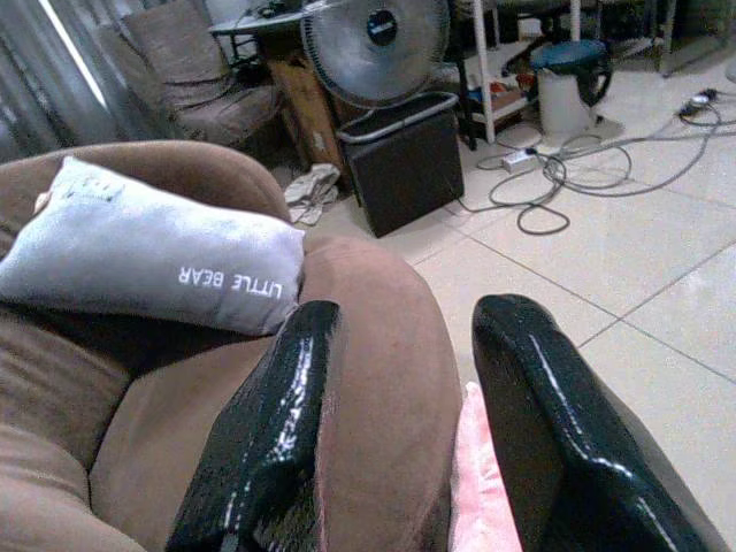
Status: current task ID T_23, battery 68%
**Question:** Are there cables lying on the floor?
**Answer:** Yes, there are

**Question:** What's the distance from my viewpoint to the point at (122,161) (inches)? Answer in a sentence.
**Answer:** In this image, the depth of the point at (122,161) is roughly 32.6 in.

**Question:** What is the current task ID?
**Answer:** T_23

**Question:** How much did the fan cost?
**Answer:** Can't tell from the photo

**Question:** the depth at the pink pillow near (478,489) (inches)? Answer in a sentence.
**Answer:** Along the camera's viewing axis, the pink pillow near (478,489) is 19.9 in out.

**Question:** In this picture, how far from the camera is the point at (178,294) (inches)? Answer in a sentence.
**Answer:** The point at (178,294) sits 26.0 in from the camera.

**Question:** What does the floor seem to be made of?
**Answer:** Glossy tiles

